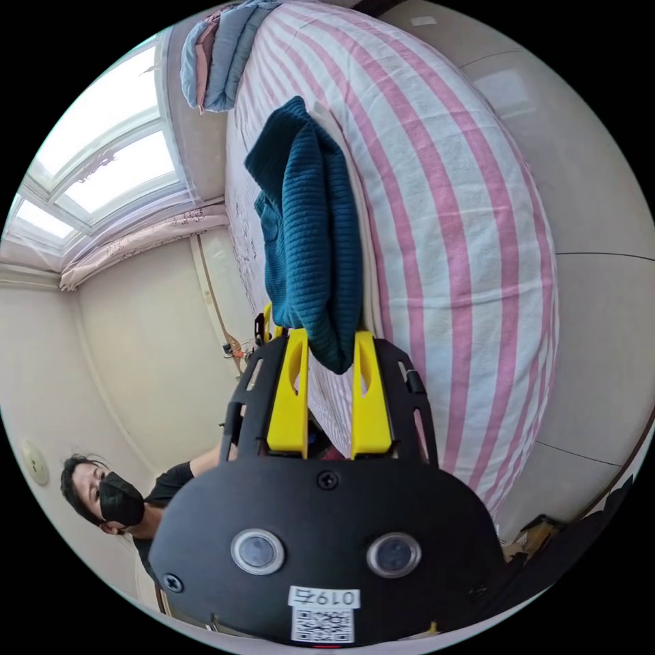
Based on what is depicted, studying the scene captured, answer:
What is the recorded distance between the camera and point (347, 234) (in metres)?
0.153

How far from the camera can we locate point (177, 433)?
2042 millimetres

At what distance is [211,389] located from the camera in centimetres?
227.8

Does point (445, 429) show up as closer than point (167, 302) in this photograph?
Yes

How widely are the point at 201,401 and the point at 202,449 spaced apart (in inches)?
32.36

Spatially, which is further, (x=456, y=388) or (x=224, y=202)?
(x=224, y=202)

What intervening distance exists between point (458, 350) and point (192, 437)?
10.838ft

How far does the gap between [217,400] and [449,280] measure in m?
2.938

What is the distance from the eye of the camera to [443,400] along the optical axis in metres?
0.154

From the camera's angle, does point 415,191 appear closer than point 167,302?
Yes

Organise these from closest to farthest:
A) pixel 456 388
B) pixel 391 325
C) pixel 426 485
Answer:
pixel 426 485, pixel 456 388, pixel 391 325

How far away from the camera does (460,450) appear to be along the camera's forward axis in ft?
0.509

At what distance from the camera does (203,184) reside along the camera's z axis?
1.329 metres

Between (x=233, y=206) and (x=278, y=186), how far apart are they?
158.6 cm

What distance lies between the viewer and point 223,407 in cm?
231.8

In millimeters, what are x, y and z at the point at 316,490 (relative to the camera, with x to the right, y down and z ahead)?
(-4, 43, 42)

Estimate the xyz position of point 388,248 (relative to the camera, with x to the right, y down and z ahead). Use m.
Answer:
(0.051, -0.076, 0.157)

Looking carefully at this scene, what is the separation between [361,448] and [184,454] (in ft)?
11.522

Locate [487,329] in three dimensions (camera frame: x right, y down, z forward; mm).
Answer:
(114, -3, 112)

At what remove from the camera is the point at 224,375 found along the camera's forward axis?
2.349 metres

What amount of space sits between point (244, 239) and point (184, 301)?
1550 mm

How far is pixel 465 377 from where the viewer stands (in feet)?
0.441

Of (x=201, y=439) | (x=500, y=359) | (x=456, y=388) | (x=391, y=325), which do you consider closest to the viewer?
(x=500, y=359)
